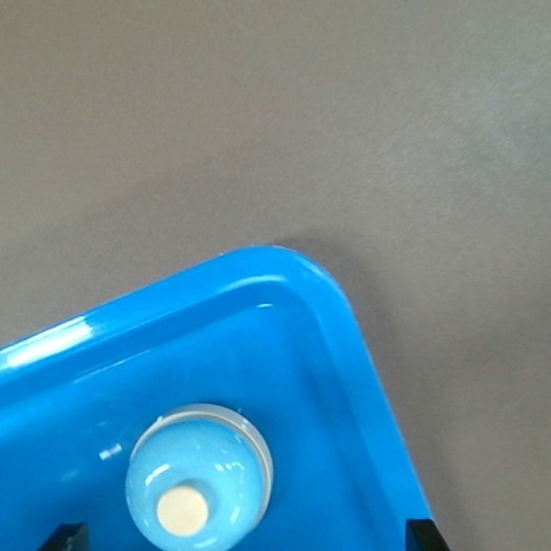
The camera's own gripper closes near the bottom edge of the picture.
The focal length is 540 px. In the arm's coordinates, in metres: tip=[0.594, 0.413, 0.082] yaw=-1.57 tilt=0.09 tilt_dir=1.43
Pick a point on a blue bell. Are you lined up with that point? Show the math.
Blue bell: pixel (192, 479)
Where the gripper would land: (269, 454)
Gap right in the picture ≈ -0.028 m
Gap up in the picture ≈ -0.001 m
Picture right, in the arm's axes = (cos(yaw), sin(yaw)) = (cos(-1.57), sin(-1.57)) = (0.001, -1.000)
Picture up, in the arm's axes = (-sin(yaw), cos(yaw)) = (1.000, 0.001)
Move = gap right × picture right + gap up × picture up = -0.028 × (0.001, -1.000) + (-0.001) × (1.000, 0.001) = (-0.001, 0.028) m
New position = tip + move = (0.594, 0.413) + (-0.001, 0.028) = (0.593, 0.441) m
Distance to move = √((-0.001)² + 0.028²) = 0.028 m
Lined up (within 0.02 m)? 0.028 ≥ 0.02, so no
